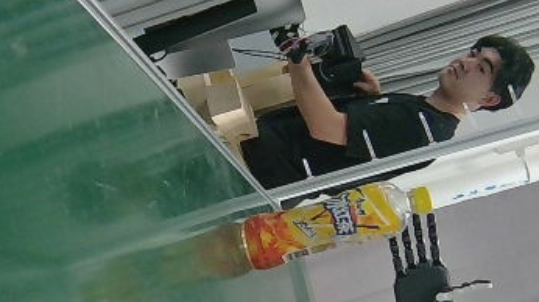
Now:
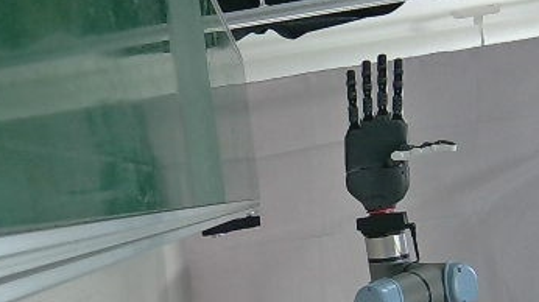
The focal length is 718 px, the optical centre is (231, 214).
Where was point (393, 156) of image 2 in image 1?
[438, 298]
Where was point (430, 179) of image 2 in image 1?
out of view
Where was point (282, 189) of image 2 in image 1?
out of view
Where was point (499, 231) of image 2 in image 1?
out of view
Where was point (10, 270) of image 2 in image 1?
out of view
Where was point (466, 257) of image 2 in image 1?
out of view
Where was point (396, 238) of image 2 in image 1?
out of view
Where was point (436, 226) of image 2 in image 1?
out of view
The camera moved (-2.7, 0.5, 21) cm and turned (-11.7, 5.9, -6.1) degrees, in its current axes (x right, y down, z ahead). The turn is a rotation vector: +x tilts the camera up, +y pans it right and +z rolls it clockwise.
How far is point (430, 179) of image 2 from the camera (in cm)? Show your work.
Match in image 1: out of view, so can't triangulate
Estimated depth ≈ 158.0 cm
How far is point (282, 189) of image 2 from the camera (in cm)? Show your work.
Match in image 1: out of view, so can't triangulate
Estimated depth ≈ 161.4 cm
